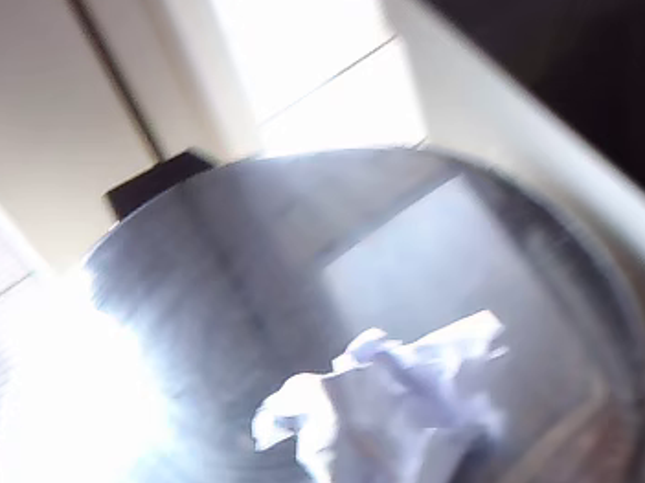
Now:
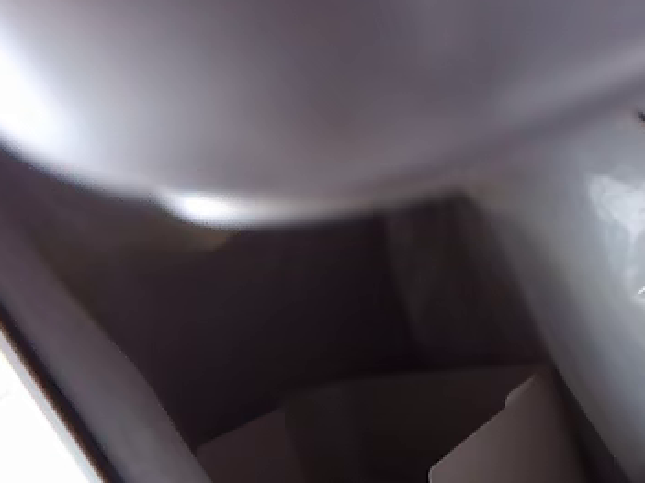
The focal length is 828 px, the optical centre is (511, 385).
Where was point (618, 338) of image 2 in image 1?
out of view
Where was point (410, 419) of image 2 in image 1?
hidden
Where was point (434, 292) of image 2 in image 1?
out of view
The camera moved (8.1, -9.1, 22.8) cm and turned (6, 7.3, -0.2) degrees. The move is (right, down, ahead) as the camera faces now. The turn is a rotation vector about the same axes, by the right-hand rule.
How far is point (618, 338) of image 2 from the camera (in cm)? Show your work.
Same point in image 1: out of view, so can't triangulate
Depth by eye ≈ 37.8 cm
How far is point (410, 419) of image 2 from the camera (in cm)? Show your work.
Same point in image 1: hidden, so can't triangulate
Depth by eye ≈ 52.1 cm
